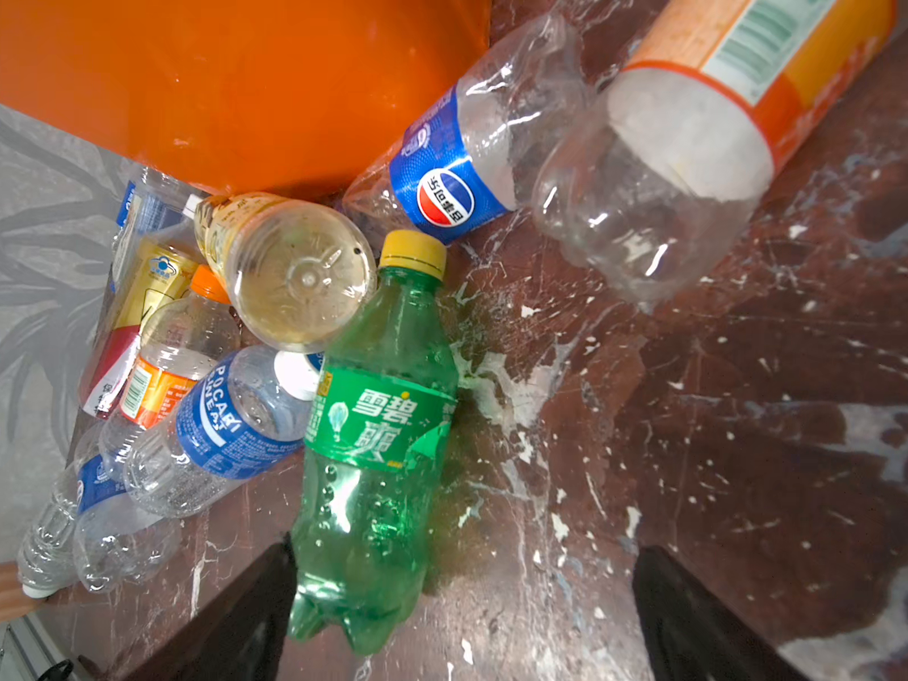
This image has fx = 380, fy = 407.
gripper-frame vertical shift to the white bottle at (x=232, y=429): 39 millimeters down.
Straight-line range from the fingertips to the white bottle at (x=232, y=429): 155 millimeters.
